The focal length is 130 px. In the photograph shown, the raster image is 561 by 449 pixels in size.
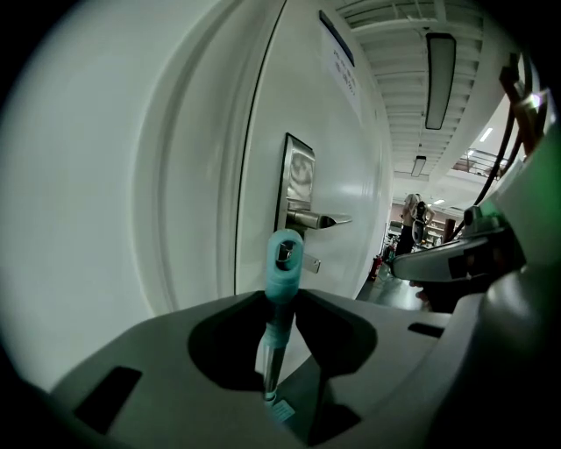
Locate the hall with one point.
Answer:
[415, 219]

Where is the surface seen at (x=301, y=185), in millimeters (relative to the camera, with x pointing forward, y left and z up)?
(215, -34, 66)

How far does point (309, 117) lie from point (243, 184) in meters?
0.190

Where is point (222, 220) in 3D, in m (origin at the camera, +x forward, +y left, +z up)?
(0.143, 0.067, 0.005)

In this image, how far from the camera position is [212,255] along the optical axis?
0.140 m

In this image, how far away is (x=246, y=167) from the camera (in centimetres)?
15.0

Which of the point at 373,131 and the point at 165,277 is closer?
the point at 165,277

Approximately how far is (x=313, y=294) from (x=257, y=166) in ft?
0.505

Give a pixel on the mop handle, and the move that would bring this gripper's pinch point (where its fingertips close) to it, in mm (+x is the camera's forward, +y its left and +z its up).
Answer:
[284, 263], offset (-22, 5, 27)

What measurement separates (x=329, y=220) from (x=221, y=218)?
5.68 inches

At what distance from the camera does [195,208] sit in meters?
0.115

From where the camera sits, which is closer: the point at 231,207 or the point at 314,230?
the point at 231,207

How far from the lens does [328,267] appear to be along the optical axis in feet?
1.307

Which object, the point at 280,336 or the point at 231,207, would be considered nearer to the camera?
the point at 280,336

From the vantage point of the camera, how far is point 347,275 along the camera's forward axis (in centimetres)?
63.2

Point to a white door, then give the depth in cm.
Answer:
[337,159], 30.6 cm

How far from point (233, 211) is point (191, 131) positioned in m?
0.095

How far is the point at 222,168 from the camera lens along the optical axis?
129 mm

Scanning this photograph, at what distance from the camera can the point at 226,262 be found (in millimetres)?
158

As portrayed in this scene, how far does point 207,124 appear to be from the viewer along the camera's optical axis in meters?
0.100
